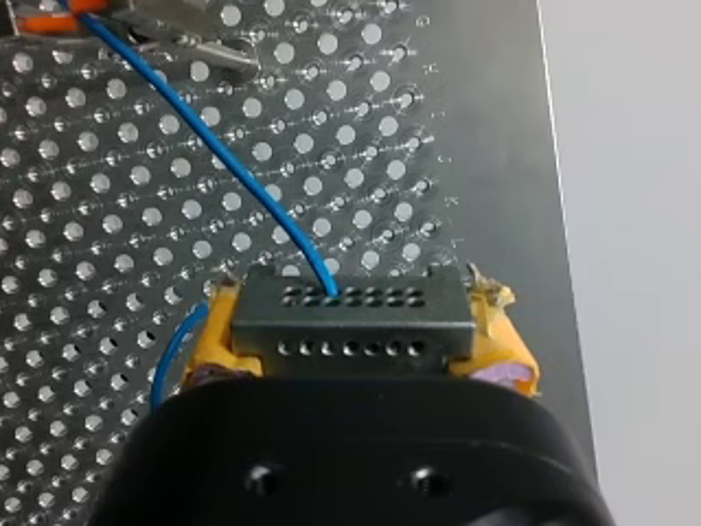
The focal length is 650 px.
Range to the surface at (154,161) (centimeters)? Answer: I'd say 31.5 cm.
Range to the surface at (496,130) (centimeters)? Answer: I'd say 30.1 cm.
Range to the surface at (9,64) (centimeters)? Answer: I'd say 30.8 cm.
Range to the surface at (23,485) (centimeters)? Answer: I'd say 36.4 cm.
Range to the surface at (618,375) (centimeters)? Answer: I'd say 33.5 cm.
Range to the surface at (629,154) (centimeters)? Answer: I'd say 31.0 cm.
